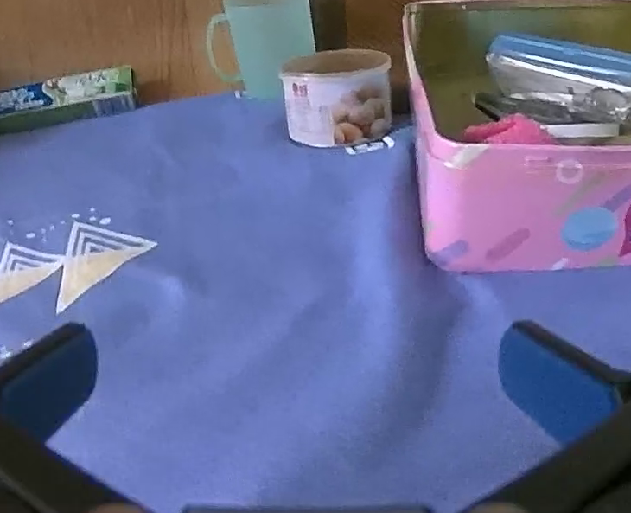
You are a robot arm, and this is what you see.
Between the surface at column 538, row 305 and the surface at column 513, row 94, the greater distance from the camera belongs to the surface at column 513, row 94.
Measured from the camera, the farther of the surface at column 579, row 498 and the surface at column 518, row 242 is the surface at column 518, row 242.
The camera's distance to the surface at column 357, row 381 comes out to 26.4 centimetres.
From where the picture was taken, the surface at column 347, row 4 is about 62.6 centimetres away.
